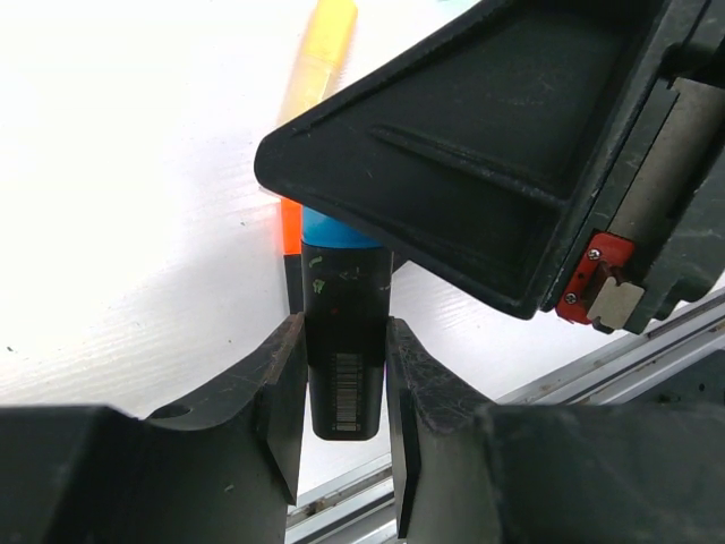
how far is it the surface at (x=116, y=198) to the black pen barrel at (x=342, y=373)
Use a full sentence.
As the crow flies, the surface at (x=116, y=198) to the black pen barrel at (x=342, y=373) is 16.4 cm.
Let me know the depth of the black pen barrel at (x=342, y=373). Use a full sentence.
In this image, the depth of the black pen barrel at (x=342, y=373) is roughly 14.3 cm.
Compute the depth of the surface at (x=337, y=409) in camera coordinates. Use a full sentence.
The estimated depth of the surface at (x=337, y=409) from the camera is 15.0 cm.
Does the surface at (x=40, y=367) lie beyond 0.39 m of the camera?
no
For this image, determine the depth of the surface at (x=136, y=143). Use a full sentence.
Seen from the camera, the surface at (x=136, y=143) lies at a depth of 23.0 cm.
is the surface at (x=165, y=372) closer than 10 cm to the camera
no
